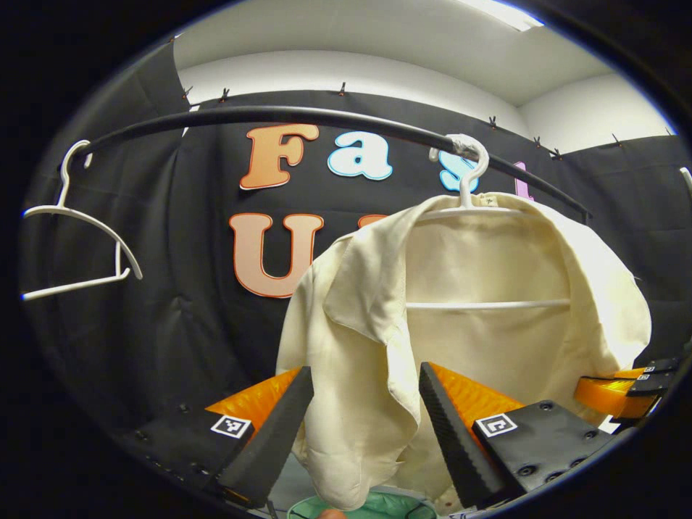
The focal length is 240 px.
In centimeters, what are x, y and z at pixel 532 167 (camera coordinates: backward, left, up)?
(-82.6, -96.7, 57.1)

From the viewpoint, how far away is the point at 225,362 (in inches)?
32.76

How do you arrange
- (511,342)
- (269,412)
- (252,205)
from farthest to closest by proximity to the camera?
1. (252,205)
2. (511,342)
3. (269,412)

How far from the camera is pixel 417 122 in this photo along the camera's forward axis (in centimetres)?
83.2

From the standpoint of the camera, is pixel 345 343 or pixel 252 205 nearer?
pixel 345 343

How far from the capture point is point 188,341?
0.69 meters

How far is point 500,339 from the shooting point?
0.560 feet

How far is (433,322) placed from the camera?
0.19 m

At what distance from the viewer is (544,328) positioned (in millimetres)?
150

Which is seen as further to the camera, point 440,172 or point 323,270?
point 440,172

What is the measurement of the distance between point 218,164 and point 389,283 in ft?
3.10

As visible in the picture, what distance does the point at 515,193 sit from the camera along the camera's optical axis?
81.1 cm

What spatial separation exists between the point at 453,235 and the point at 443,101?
1.25 meters

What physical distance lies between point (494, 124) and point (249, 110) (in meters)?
1.32

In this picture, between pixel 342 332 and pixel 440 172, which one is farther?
pixel 440 172

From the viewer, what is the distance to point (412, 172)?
0.81 metres

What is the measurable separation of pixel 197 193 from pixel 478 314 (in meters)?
1.02

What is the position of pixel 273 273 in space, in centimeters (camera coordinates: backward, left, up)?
(-77.3, 25.2, -5.4)

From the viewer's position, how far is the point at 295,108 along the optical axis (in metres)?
0.16

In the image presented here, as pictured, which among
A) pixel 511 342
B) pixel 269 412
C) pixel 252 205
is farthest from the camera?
pixel 252 205

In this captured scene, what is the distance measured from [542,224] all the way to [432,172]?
754 mm

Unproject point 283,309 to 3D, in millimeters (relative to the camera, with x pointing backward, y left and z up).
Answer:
(-784, 224, -201)
